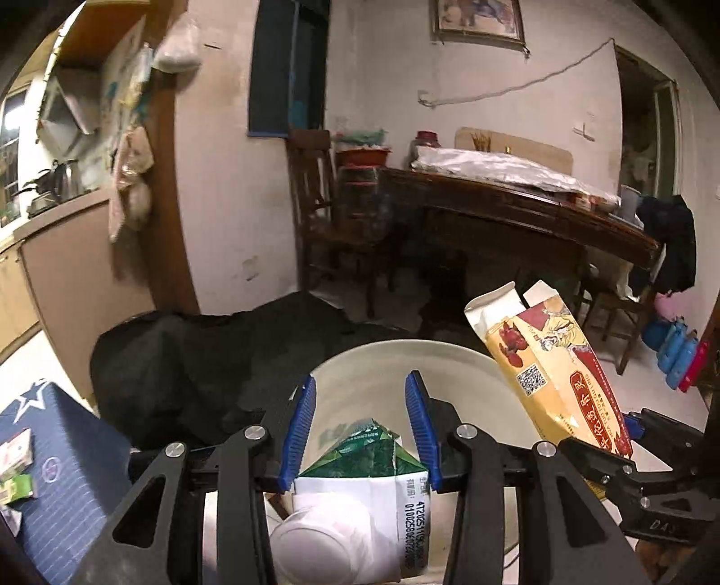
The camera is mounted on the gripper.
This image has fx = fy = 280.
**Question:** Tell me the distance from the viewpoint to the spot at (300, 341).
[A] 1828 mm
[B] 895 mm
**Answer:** B

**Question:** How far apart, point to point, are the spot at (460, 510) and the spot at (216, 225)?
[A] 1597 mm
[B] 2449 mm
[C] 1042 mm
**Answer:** C

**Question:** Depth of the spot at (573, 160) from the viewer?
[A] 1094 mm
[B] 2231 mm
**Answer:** A

